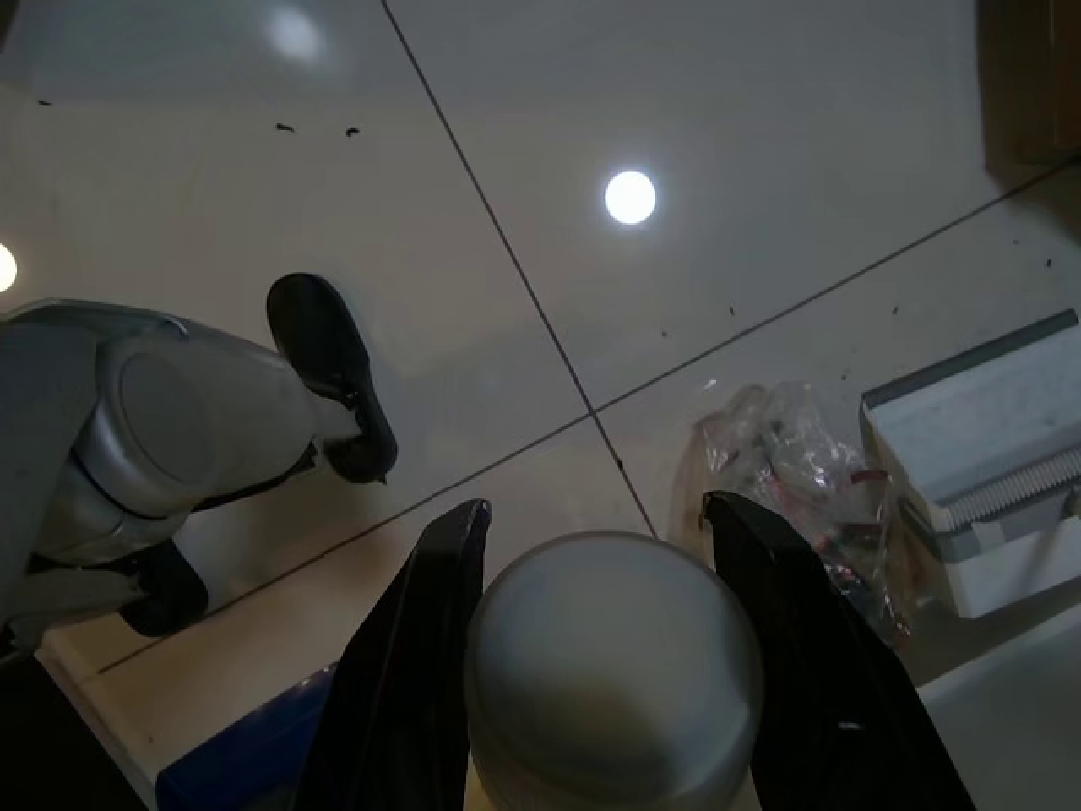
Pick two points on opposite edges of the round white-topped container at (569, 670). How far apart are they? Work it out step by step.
Actual size: about 3.6 cm
Opposite edges: (465, 670), (762, 670)
Apparent size = 762 - 465 = 297 px
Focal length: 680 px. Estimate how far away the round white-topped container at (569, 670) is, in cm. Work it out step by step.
Depth = focal length * actual size / apparent size = 680 * 3.6 / 297 = 8.2 cm
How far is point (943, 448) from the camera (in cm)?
56.5
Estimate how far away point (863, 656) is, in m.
0.074
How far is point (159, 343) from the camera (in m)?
0.265
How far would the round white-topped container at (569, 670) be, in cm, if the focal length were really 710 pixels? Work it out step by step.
Depth = focal length * actual size / apparent size = 710 * 3.6 / 297 = 8.6 cm
